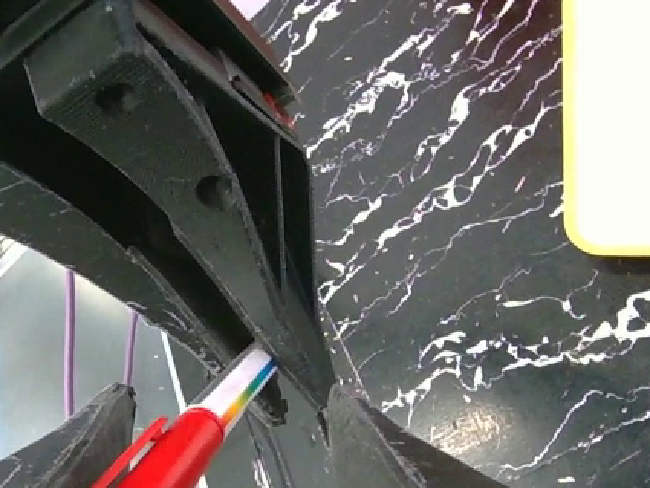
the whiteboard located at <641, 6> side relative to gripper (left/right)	Right
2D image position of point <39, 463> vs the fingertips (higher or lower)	Lower
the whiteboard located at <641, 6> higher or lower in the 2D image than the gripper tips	Higher
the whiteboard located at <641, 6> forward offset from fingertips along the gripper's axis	24 cm
